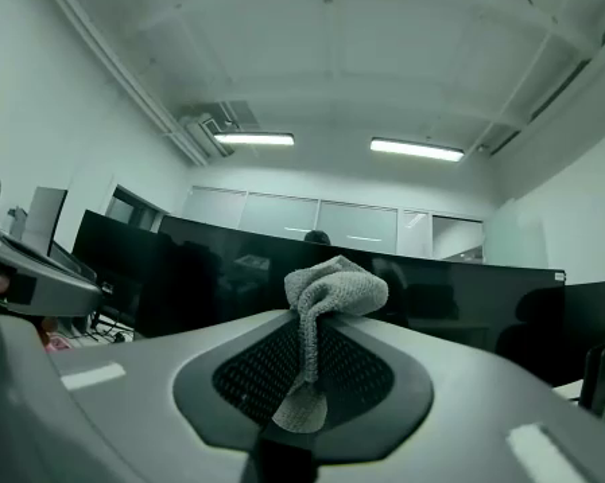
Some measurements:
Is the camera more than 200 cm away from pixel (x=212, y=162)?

yes

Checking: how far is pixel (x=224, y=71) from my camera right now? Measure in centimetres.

approximately 212.5 cm

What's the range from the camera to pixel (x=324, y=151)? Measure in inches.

approximately 120.2 in

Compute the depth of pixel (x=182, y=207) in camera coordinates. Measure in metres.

approximately 3.251 m

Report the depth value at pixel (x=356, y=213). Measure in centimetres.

approximately 277.1 cm

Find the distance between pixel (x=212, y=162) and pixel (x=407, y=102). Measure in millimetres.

approximately 3319 mm

